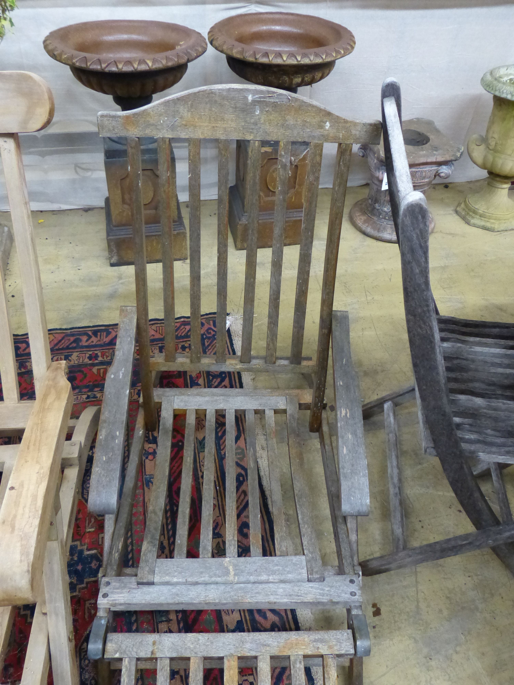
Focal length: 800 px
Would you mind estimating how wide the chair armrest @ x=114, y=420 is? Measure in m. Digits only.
0.050
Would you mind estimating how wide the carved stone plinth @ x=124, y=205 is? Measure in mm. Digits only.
251
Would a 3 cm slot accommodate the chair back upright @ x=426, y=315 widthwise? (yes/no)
No
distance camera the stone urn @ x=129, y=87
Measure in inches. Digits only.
95.3
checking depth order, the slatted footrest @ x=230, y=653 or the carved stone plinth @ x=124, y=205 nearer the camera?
slatted footrest
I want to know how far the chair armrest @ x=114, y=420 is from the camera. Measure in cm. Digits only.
162.0
